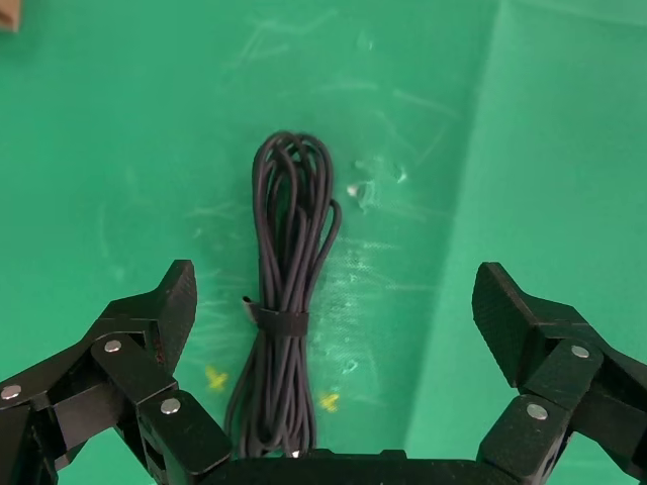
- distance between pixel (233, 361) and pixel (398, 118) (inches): 6.4
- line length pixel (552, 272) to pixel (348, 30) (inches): 6.9
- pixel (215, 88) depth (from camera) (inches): 9.3
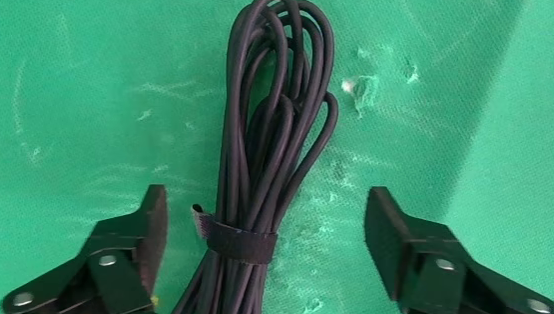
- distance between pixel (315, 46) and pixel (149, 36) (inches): 2.6
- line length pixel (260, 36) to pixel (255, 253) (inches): 3.3
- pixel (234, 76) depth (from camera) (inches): 6.3
